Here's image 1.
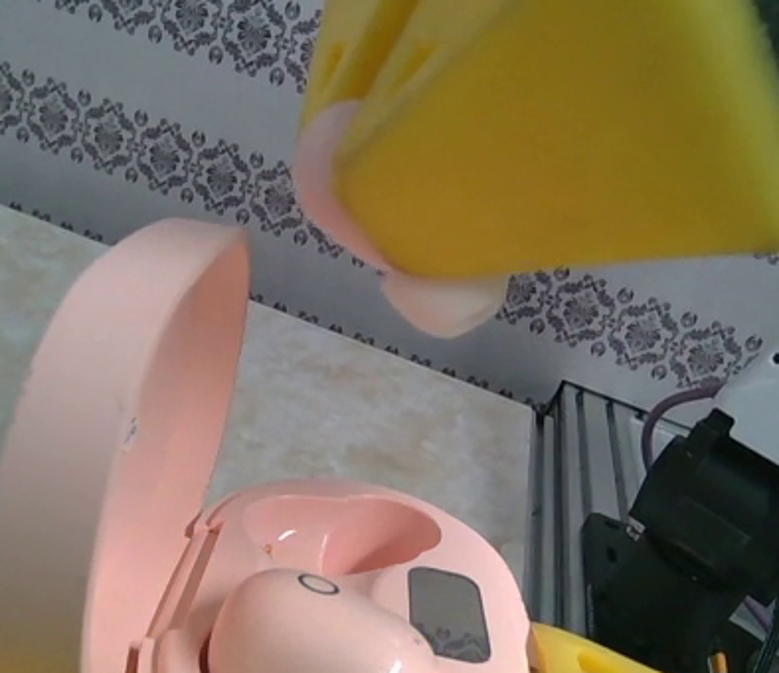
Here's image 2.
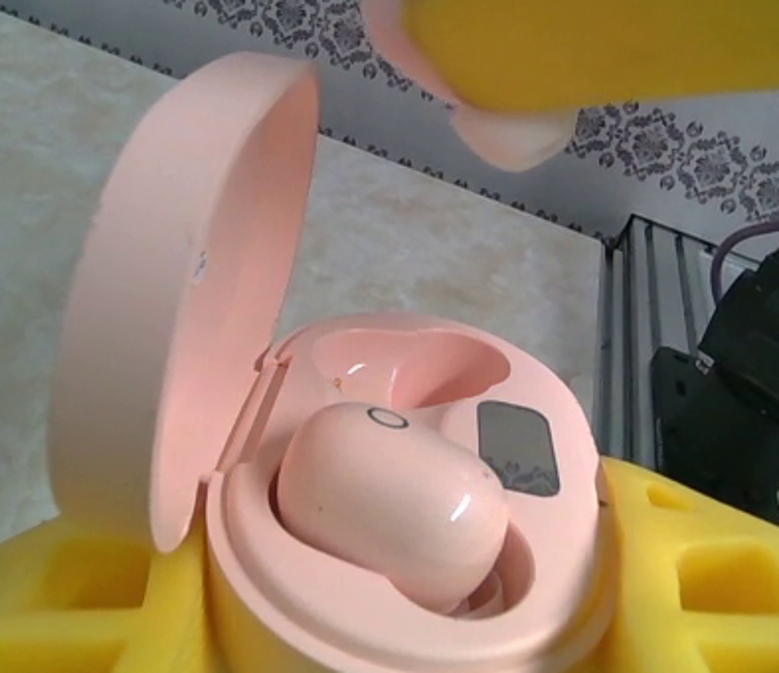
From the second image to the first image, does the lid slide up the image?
no
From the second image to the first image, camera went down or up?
up
